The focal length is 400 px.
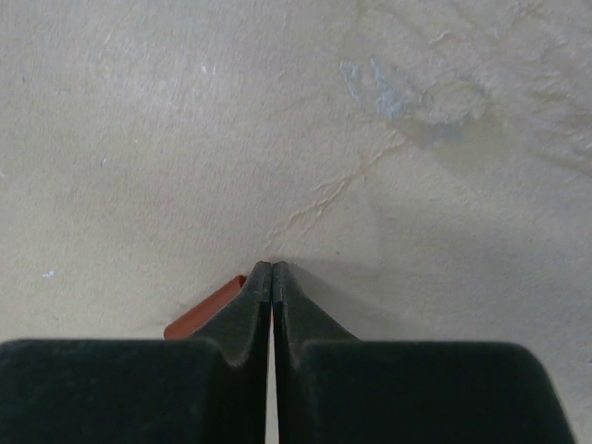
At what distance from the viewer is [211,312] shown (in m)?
0.16

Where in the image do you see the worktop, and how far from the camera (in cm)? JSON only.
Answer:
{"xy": [450, 112], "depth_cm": 13.0}

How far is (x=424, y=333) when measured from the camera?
152mm

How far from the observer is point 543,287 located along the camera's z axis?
0.465ft

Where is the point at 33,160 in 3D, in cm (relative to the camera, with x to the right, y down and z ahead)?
(-10.4, -2.4, 15.2)

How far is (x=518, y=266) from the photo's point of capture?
0.14m

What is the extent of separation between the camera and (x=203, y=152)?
143 mm

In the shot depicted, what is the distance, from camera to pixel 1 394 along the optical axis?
0.100 ft

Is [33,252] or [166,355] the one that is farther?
[33,252]

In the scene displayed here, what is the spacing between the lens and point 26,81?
14.4 cm

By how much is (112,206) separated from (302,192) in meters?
0.07

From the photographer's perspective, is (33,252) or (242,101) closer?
(242,101)

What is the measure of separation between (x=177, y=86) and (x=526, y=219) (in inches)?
5.02

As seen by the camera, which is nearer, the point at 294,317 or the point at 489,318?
the point at 294,317

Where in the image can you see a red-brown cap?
(202,313)

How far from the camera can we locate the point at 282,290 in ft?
0.36

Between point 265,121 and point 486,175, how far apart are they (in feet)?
0.25

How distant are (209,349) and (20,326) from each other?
0.18 meters

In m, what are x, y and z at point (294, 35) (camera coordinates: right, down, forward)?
(-0.001, -0.060, 0.129)
